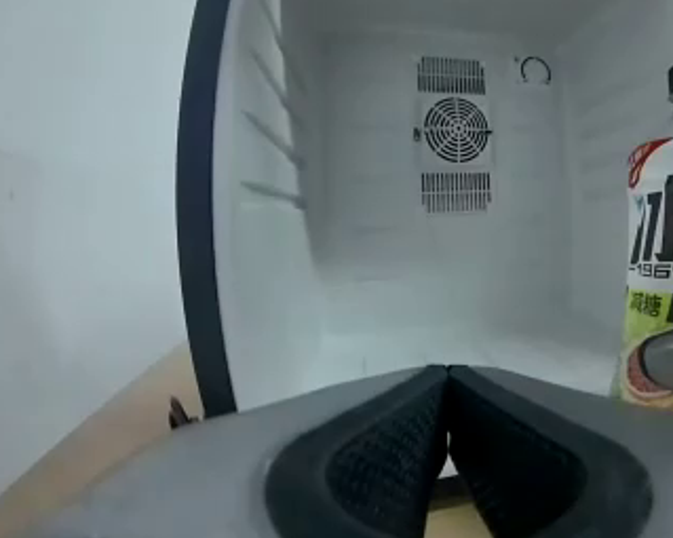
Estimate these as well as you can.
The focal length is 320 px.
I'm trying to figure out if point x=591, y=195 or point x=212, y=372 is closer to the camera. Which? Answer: Point x=212, y=372, I think.
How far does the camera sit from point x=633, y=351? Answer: Close to 4.3 inches.
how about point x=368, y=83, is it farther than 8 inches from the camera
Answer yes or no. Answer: Yes.
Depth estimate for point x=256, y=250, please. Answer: 8.6 inches, roughly.
